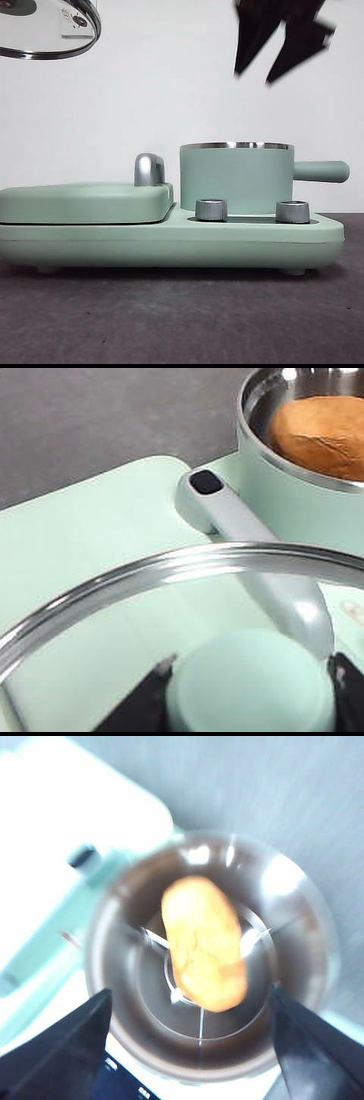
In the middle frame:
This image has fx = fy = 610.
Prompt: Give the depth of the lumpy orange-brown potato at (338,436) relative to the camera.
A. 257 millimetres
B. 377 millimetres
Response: B. 377 millimetres

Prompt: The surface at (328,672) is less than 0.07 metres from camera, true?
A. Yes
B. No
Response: B. No

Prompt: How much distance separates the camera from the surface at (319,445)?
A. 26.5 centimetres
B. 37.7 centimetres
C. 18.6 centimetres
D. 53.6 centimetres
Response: B. 37.7 centimetres

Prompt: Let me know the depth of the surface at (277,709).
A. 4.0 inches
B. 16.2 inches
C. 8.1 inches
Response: A. 4.0 inches

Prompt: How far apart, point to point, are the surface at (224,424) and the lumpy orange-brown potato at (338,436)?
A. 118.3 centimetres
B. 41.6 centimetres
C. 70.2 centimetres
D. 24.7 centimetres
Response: D. 24.7 centimetres

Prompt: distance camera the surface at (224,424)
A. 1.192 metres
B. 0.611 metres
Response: B. 0.611 metres

